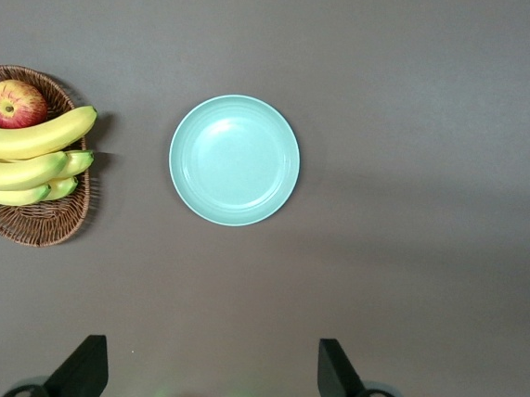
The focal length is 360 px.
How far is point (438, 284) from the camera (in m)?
0.607
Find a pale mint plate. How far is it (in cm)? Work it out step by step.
Position in the image: (234, 154)
Edges: (169, 160), (299, 160)
Span in the image = 299 − 169 = 130 px
Physical span ≈ 19.8 cm
Distance = focal length × physical span / span in the image = 360 × 19.8 / 130 = 54.8 cm
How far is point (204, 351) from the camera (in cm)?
66.9
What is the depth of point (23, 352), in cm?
69.6
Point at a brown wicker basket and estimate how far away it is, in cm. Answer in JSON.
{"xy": [44, 224], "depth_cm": 60.6}
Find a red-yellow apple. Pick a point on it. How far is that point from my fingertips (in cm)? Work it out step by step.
Where the fingertips would meet: at (213, 358), depth ≈ 16.4 cm
Red-yellow apple: at (15, 105), depth ≈ 49.6 cm
Ahead = object depth − fingertip depth = 49.6 − 16.4 = 33.2 cm
Right of the fingertips ≈ -29.7 cm
Down from the fingertips ≈ -22.6 cm
Total distance = √(ahead² + right² + down²) = √(33.2² + (-29.7)² + (-22.6)²) = 50.0 cm
